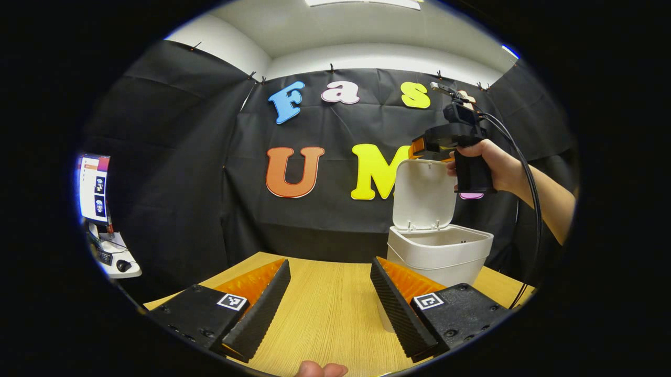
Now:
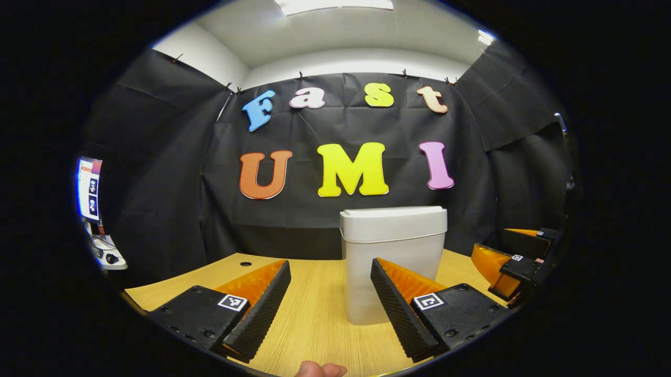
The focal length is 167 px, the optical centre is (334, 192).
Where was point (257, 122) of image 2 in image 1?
[285, 115]
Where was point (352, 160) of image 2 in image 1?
[388, 163]
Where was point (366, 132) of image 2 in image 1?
[403, 133]
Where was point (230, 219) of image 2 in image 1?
[255, 217]
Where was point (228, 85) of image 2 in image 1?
[252, 74]
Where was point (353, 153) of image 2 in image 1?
[389, 156]
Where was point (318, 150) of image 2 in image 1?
[353, 149]
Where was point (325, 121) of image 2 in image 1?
[360, 118]
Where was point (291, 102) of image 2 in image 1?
[323, 96]
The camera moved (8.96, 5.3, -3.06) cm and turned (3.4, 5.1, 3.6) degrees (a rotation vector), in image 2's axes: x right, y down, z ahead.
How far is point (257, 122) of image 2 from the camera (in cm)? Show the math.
In image 1: (285, 115)
Lens distortion: too large to triangulate
Estimated depth ≈ 86.1 cm
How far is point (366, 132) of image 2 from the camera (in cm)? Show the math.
In image 1: (403, 133)
Lens distortion: too large to triangulate
Estimated depth ≈ 82.0 cm
